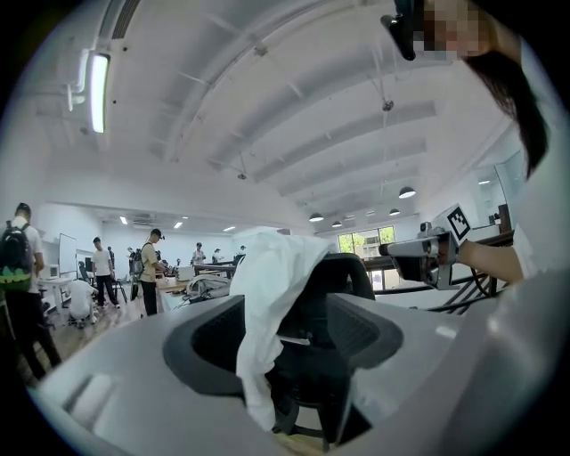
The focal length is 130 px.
What is the distance between the camera and the spot at x=380, y=189 in cm? Number only. 466
what's the real distance the spot at x=213, y=277 to the spot at x=380, y=189
Answer in cm. Number only. 605
What's the additional depth of the spot at x=404, y=208 compared with the spot at x=213, y=277 in cm? Number only. 417
Along the viewing direction, how far away is the spot at x=399, y=156 in cm? Number only. 319
Calculate the distance from the spot at x=297, y=153 to the spot at x=404, y=208. Answer in cm. Number only. 578
What depth would a depth sensor at the camera report for the spot at x=297, y=153 in cm? Number only. 333
What's the z-distance of the spot at x=347, y=256 from the camera in cm? Number only. 23
Quick check: how far is the spot at x=399, y=156 from the spot at x=347, y=256 in cm? Number only. 510
